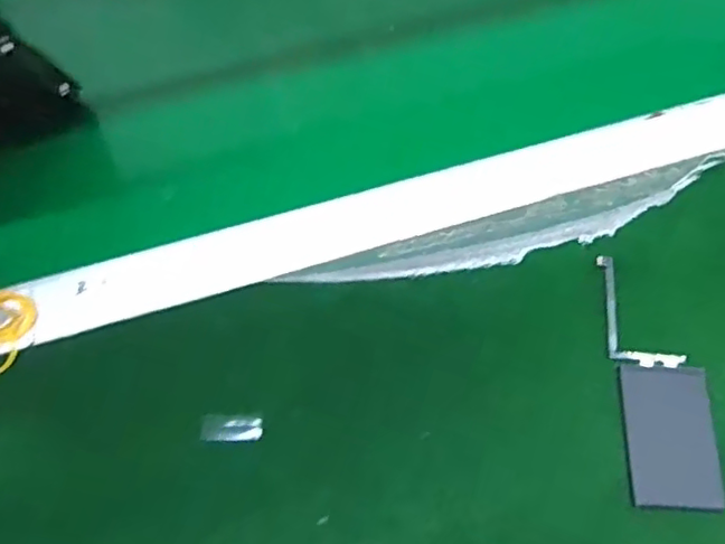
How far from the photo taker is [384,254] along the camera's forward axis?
0.425 m

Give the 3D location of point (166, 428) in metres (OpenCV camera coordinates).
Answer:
(-0.110, 0.089, 0.366)

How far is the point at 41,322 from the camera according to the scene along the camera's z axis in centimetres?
40.1

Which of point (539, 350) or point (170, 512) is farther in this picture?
point (539, 350)

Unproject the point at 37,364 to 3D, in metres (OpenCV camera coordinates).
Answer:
(-0.191, 0.056, 0.387)

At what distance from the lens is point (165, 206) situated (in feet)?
1.698

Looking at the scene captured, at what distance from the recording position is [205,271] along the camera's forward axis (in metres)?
0.421

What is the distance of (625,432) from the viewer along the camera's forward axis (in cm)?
36.3

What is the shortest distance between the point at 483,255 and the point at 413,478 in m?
0.148

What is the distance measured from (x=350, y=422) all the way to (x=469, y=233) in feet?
0.485

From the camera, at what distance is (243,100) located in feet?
1.752

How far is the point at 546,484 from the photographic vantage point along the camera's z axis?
347 mm

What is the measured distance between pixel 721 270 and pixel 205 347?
0.319 m

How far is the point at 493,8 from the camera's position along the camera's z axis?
1.956ft

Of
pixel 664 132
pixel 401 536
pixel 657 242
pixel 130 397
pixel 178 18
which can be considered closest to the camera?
pixel 401 536

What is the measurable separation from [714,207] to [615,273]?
9.0 cm

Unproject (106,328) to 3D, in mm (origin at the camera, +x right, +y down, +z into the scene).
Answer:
(-154, 36, 400)

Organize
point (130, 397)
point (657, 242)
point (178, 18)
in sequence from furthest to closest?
1. point (178, 18)
2. point (657, 242)
3. point (130, 397)

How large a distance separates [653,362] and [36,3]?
526 mm

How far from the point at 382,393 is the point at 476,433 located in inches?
2.23

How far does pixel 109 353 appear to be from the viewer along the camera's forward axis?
1.279 ft

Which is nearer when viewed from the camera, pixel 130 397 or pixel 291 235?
pixel 130 397

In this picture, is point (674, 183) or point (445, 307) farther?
point (674, 183)
